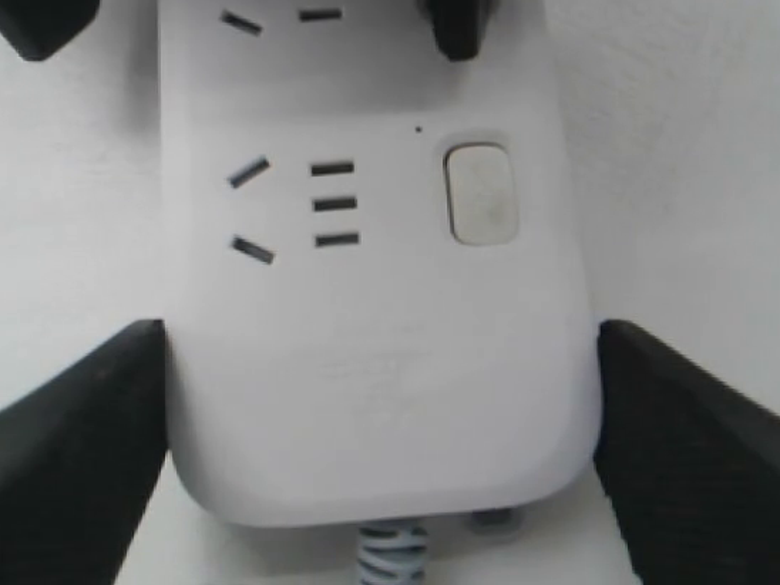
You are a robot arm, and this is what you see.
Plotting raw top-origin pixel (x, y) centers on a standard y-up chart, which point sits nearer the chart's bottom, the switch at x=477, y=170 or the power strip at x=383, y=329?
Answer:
The switch
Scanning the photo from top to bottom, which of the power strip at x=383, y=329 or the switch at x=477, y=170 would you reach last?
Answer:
The power strip
